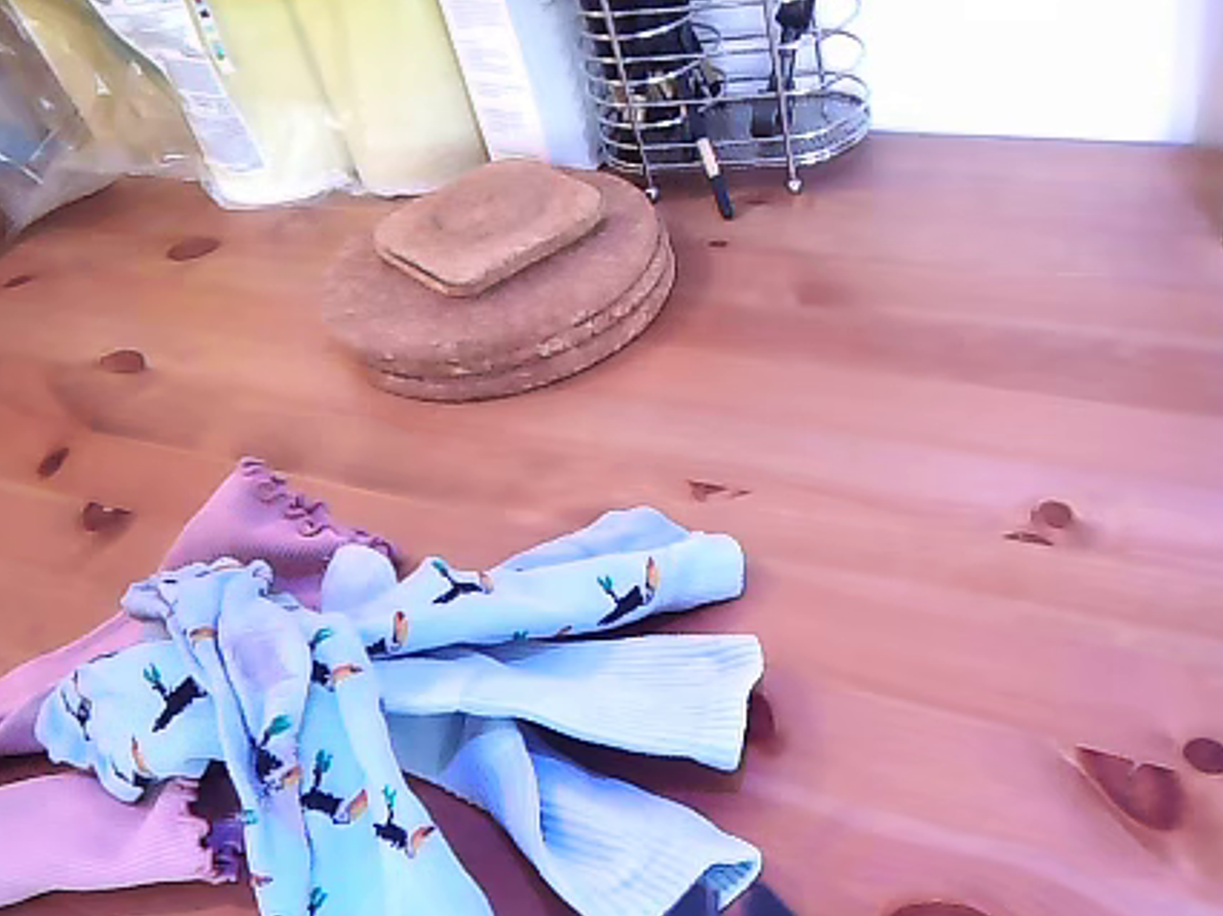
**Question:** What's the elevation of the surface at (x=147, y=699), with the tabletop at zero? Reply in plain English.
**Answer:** The surface at (x=147, y=699) is 6.2 cm above the tabletop.

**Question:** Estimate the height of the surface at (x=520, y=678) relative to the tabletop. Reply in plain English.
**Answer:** The surface at (x=520, y=678) is 3.5 cm above the tabletop.

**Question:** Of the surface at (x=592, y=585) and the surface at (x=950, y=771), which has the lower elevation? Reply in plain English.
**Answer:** Of the surface at (x=592, y=585) and the surface at (x=950, y=771), the surface at (x=950, y=771) is lower.

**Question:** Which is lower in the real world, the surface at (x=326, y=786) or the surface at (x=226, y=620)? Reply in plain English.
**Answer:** Of the surface at (x=326, y=786) and the surface at (x=226, y=620), the surface at (x=326, y=786) is lower.

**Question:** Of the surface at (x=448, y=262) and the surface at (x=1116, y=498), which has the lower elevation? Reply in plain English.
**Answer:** The one that's lower is the surface at (x=1116, y=498).

